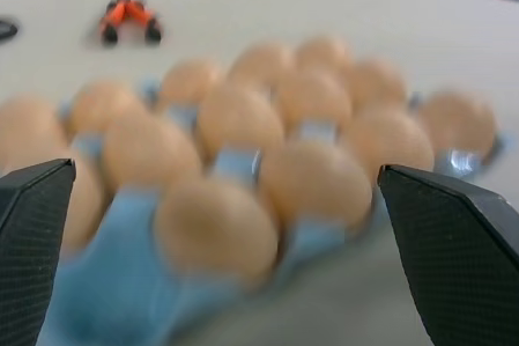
<question>What gripper opening do I need for the tan egg located at <213, 227>?</question>
<answer>roughly 43 millimetres</answer>
<question>What's the distance to the tan egg located at <213, 227> from the camera position?</question>
<answer>About 150 millimetres from the camera.</answer>
<question>Distance of the light blue egg carton located at <118, 308> from the lens?</question>
<answer>The light blue egg carton located at <118, 308> sits about 143 millimetres away.</answer>
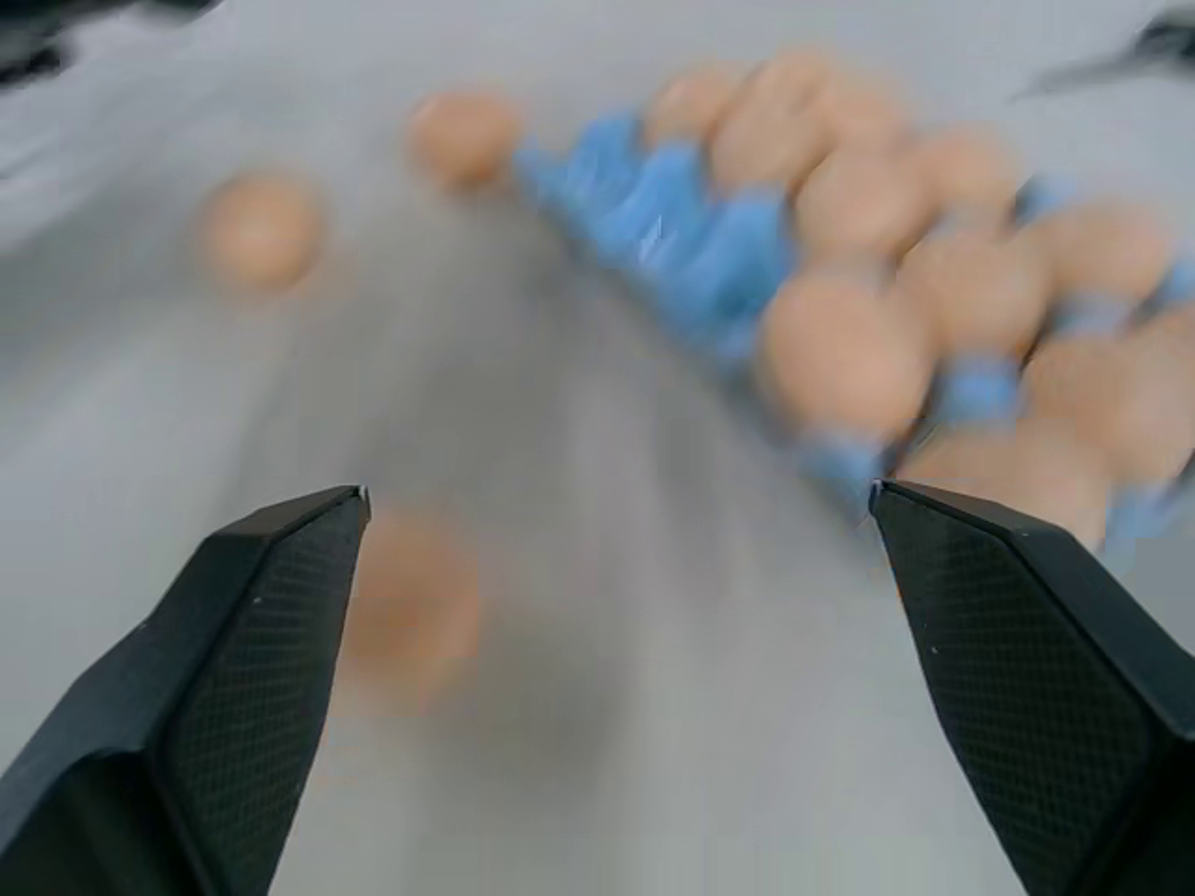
<question>What's the distance to the tan egg located at <844, 363> from the camera position?</question>
<answer>About 187 millimetres from the camera.</answer>
<question>Distance of the light blue egg carton located at <702, 256> from the lens?</question>
<answer>The light blue egg carton located at <702, 256> sits about 246 millimetres away.</answer>
